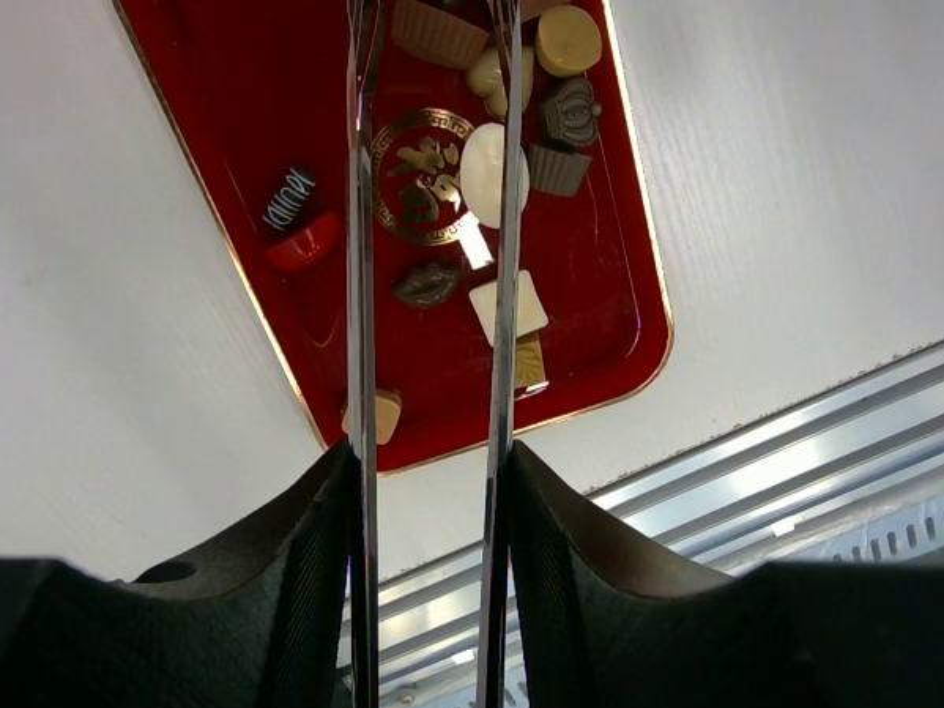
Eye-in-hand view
Input: In a selfie-style mirrored version of this photo, is the red tray seen at (246, 71) on the right side?
Output: yes
Input: Would the red tray seen at (246, 71) get closer to the centre if the camera's view shifted left?
Output: yes
Input: Which of the gold emblem seen at (418, 150) or the chocolate seen at (426, 284) leaves more empty space between itself and the bottom of the image?
Output: the gold emblem
